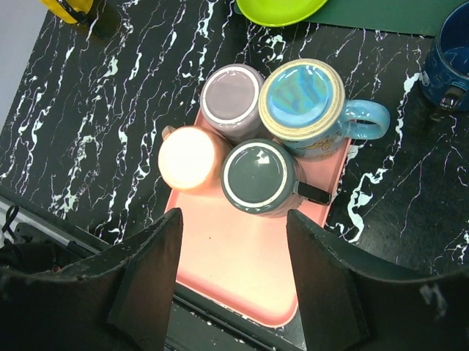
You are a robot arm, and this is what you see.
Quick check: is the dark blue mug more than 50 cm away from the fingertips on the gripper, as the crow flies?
no
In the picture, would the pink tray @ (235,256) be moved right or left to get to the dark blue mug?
right
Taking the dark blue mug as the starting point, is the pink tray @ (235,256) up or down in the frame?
down
